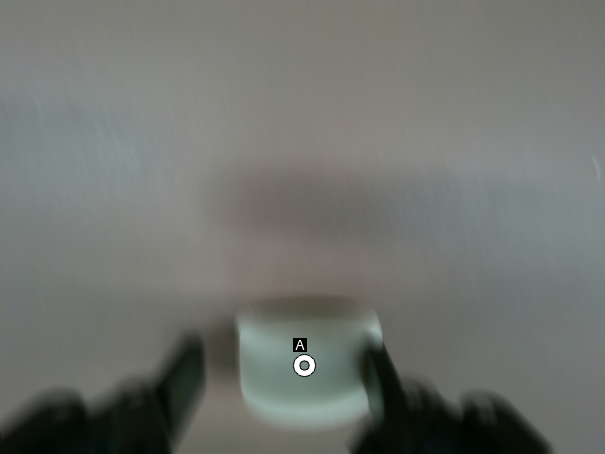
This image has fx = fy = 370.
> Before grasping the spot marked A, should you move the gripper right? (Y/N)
Y
